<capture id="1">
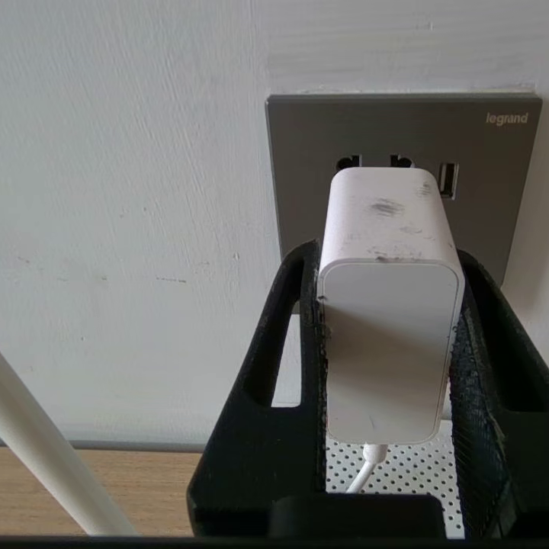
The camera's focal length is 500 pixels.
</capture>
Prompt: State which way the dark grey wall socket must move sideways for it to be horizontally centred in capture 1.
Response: left

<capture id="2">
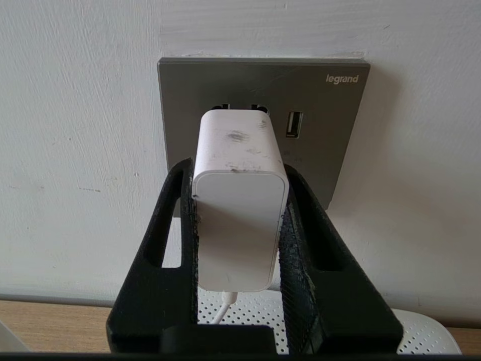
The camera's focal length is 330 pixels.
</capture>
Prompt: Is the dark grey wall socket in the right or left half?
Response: right

